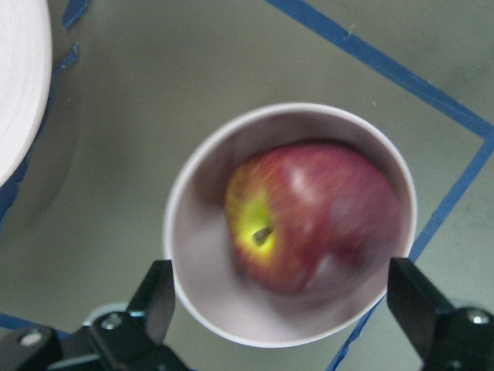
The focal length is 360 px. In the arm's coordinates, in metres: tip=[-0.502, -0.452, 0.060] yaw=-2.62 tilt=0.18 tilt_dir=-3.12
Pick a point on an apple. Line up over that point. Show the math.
Apple: at (312, 212)
Where the gripper would land: (278, 270)
Gap right in the picture ≈ 0.014 m
Gap up in the picture ≈ 0.027 m
Picture right, in the arm's axes = (cos(yaw), sin(yaw)) = (cos(-2.62), sin(-2.62)) = (-0.867, -0.498)
Picture up, in the arm's axes = (-sin(yaw), cos(yaw)) = (0.498, -0.867)
Move = gap right * picture right + gap up * picture up = 0.014 * (-0.867, -0.498) + 0.027 * (0.498, -0.867) = (0.001, -0.030) m
Target = tip + move = (-0.502, -0.452) + (0.001, -0.030) = (-0.501, -0.482) m
Length of the move = sqrt(0.001^2 + (-0.030)^2) = 0.030 m
Lined up before the move (within 0.02 m)? 0.030 >= 0.02, so no
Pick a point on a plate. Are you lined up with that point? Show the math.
Plate: at (25, 18)
Where the gripper would land: (278, 270)
Gap right in the picture ≈ -0.106 m
Gap up in the picture ≈ 0.109 m
Picture right, in the arm's axes = (cos(yaw), sin(yaw)) = (cos(-2.62), sin(-2.62)) = (-0.867, -0.498)
Picture up, in the arm's axes = (-sin(yaw), cos(yaw)) = (0.498, -0.867)
Move = gap right * picture right + gap up * picture up = -0.106 * (-0.867, -0.498) + 0.109 * (0.498, -0.867) = (0.146, -0.042) m
Target = tip + move = (-0.502, -0.452) + (0.146, -0.042) = (-0.356, -0.494) m
Length of the move = sqrt(0.146^2 + (-0.042)^2) = 0.152 m
Lined up (within 0.02 m)? 0.152 >= 0.02, so no
